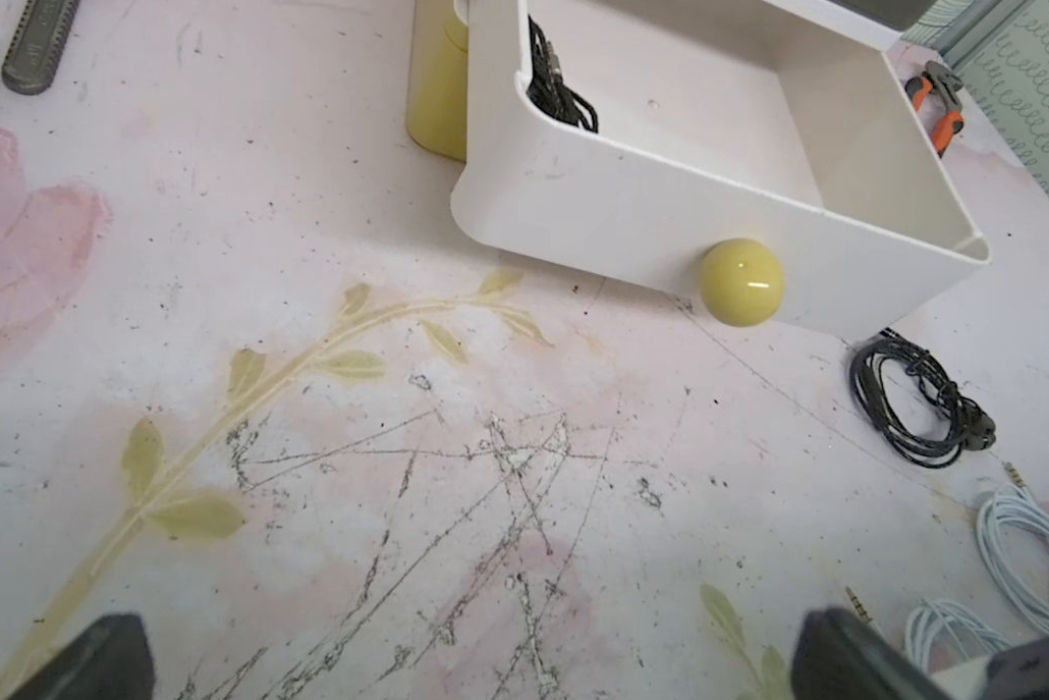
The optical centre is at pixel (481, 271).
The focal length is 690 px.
What is the 3D position of the round yellow-green ball knob relative to the camera, given as x, y, z in mm with axes x forward, y left, z up? Answer: (233, -91, -2)
